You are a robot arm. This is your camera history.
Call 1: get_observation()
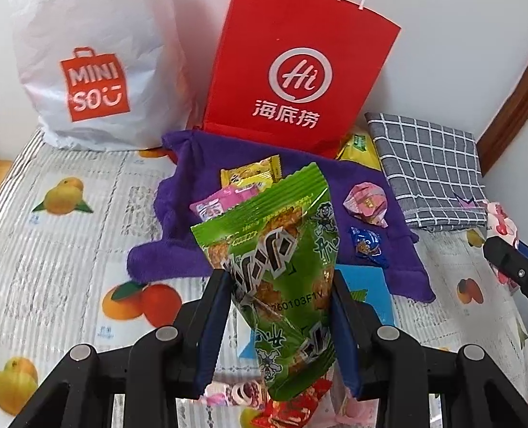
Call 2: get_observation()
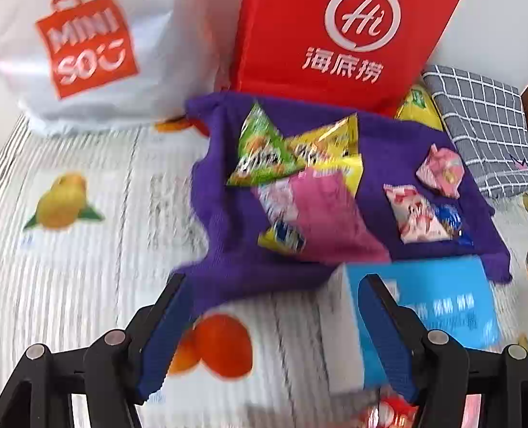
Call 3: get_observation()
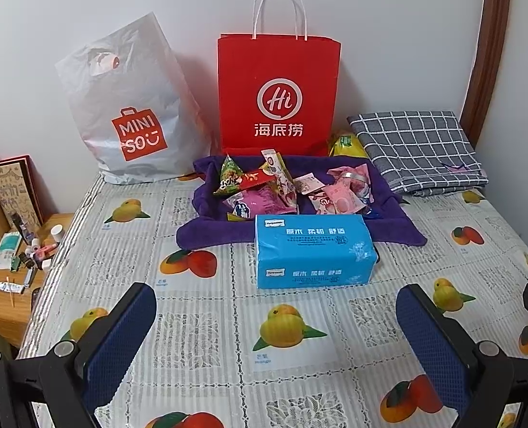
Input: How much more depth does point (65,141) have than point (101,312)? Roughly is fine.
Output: 12 in
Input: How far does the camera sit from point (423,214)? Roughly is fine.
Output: 20 in
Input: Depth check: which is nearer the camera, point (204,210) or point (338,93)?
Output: point (204,210)
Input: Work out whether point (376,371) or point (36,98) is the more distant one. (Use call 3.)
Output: point (36,98)
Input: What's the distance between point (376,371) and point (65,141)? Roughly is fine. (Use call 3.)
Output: 32 in
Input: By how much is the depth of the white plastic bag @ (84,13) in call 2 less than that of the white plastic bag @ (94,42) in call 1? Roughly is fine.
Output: 3 in
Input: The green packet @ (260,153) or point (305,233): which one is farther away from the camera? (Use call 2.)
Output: the green packet @ (260,153)
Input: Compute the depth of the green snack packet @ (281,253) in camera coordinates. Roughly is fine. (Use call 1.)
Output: 4 in
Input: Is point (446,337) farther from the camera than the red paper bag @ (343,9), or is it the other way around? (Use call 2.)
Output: the red paper bag @ (343,9)
